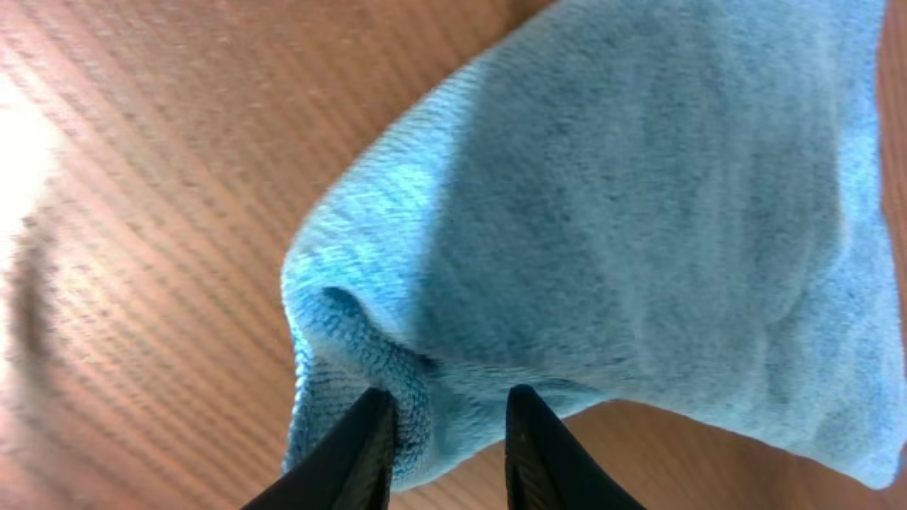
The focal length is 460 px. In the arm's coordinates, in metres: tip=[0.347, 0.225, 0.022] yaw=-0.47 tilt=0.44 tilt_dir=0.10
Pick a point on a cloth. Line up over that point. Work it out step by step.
Cloth: pixel (600, 234)
Going straight down, the gripper lands at: (431, 398)
Gap right in the picture ≈ 0.040 m
Gap up in the picture ≈ 0.036 m
Picture right, in the arm's axes = (cos(yaw), sin(yaw)) = (cos(-0.47), sin(-0.47)) = (0.892, -0.453)
Picture up, in the arm's axes = (-sin(yaw), cos(yaw)) = (0.453, 0.892)
Move = gap right × picture right + gap up × picture up = 0.040 × (0.892, -0.453) + 0.036 × (0.453, 0.892) = (0.052, 0.014) m
New position = tip + move = (0.347, 0.225) + (0.052, 0.014) = (0.399, 0.239) m
Distance to move = √(0.052² + 0.014²) = 0.054 m
Lined up before the move (within 0.02 m)? 0.054 ≥ 0.02, so no
